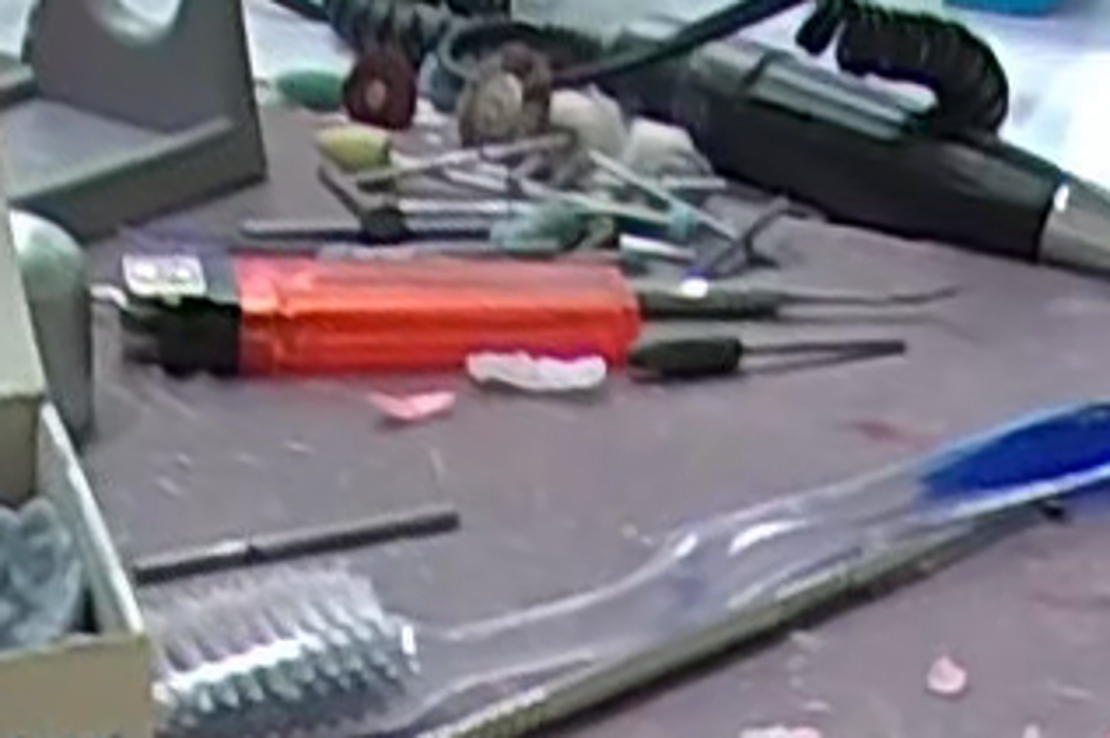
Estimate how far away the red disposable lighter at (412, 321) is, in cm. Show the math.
Edges: (127, 315), (642, 321)
Actual size ≈ 8.1 cm
Size in the image = √((642 - 127)² + (321 - 315)²) = 515 px
Focal length ≈ 2190 px
Depth = focal length × actual size / size in the image = 2190 × 8.1 / 515 = 34.4 cm
